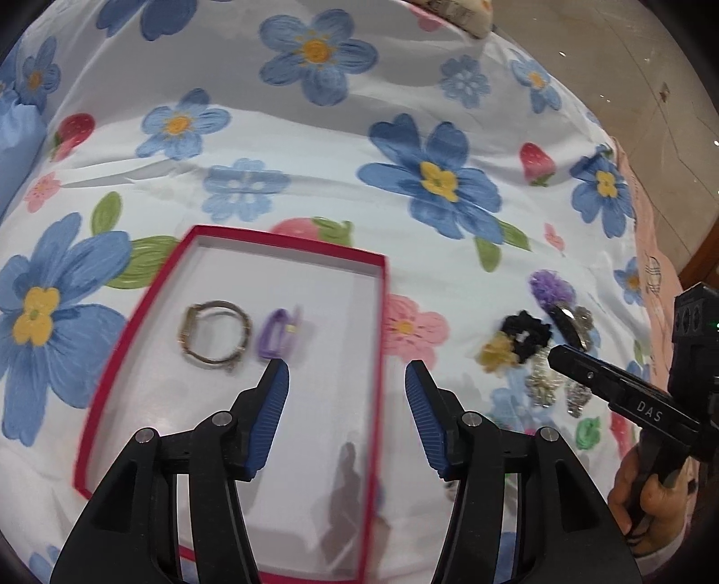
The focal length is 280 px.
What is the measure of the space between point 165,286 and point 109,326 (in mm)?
71

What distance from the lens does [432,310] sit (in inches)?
10.91

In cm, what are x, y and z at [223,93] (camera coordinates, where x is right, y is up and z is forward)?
(-18.3, 29.9, 29.8)

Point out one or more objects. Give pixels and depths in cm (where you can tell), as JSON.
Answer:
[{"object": "floor", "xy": [652, 68]}, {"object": "purple hair clip", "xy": [280, 335], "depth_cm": 21.1}, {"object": "metal watch", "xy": [216, 335], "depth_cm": 21.7}, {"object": "red-rimmed box", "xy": [288, 245], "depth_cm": 27.6}]

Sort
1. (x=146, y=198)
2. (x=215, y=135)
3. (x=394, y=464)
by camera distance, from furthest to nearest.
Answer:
(x=215, y=135)
(x=146, y=198)
(x=394, y=464)

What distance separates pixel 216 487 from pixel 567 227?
731 millimetres

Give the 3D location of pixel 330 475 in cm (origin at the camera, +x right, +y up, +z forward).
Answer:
(-1.2, -12.7, 16.6)

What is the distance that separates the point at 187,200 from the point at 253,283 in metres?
0.156

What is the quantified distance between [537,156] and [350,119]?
1.395 feet

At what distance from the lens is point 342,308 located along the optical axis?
259mm

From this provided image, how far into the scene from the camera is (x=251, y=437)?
6.9 cm

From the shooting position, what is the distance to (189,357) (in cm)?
19.9

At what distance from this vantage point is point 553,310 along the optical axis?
32.3cm

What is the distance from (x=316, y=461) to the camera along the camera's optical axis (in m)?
0.171

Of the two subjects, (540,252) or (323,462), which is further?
(540,252)

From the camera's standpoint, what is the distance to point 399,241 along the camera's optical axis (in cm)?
32.0

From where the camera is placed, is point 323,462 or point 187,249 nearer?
point 323,462

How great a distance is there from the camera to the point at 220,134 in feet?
1.032
